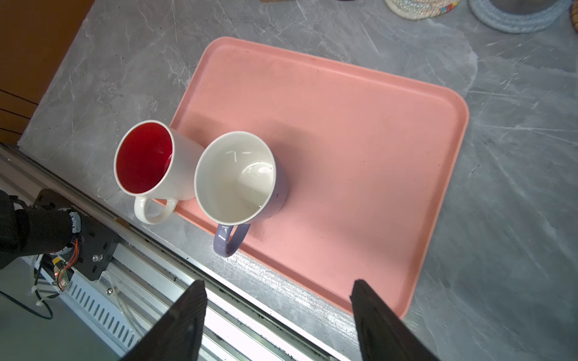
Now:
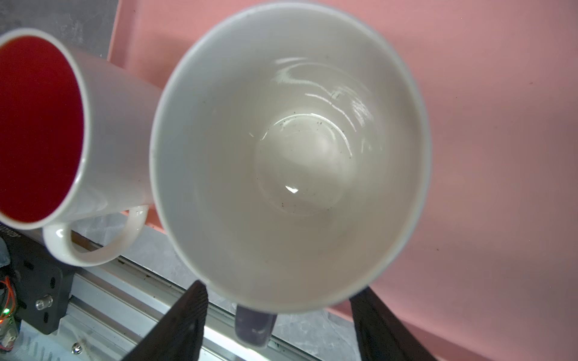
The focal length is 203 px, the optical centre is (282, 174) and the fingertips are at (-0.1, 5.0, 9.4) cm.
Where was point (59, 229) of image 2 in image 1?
[142, 201]
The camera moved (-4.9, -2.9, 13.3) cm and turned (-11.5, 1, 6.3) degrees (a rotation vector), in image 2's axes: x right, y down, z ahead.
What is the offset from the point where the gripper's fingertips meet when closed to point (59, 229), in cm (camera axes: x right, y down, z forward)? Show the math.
Same point in image 1: (142, 201)
Lens distortion: small
With the camera's turn undone = (142, 201) rotated by (11.5, -1, -6.3) degrees = (140, 176)
Shift in x = 140 − 59 = 81 px
Pixels from centre = 140 − 282 = -142 px
Depth = (focal length × move right − pixels from centre × move ahead) ÷ shift = (203 × (-4.9) − (-142) × 13.3) ÷ 81 = (-994.7 − (-1888.6)) ÷ 81 = 893.9 ÷ 81 = 11.0 cm
Right of the camera ≈ -12.1 cm
Down from the camera ≈ 2.8 cm
From the fingertips = (right, down, depth) − fingertips = (-12.1, 2.8, 11.0) − (-0.1, 5.0, 9.4) = (-12.0, -2.2, 1.6) cm
Between the fingers? no
